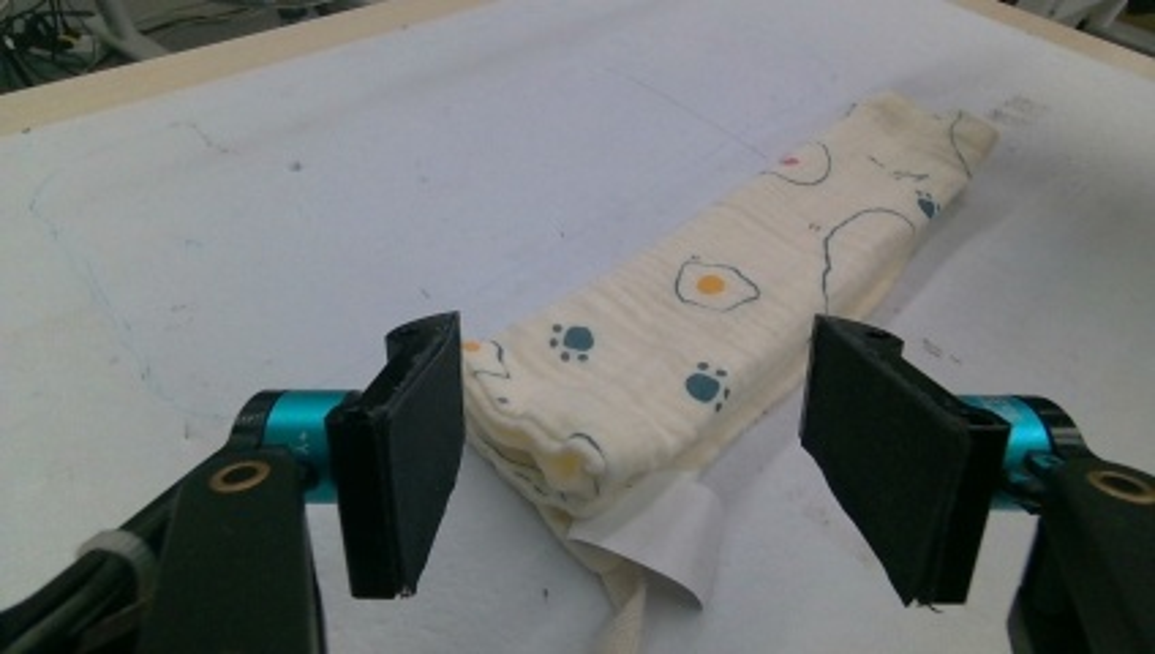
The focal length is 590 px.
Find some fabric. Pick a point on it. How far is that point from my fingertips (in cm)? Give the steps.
Where the fingertips would meet: at (631, 360), depth ≈ 11.2 cm
Fabric: at (622, 382), depth ≈ 17.9 cm
Ahead = object depth − fingertip depth = 17.9 − 11.2 = 6.7 cm
Right of the fingertips ≈ 0.4 cm
Down from the fingertips ≈ 1.1 cm
Straight-line distance = √(ahead² + right² + down²) = √(6.7² + 0.4² + 1.1²) = 6.8 cm
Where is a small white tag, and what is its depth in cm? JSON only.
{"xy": [660, 527], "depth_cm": 16.2}
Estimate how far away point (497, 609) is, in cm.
15.7
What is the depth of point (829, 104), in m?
0.36
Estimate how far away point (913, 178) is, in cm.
27.1
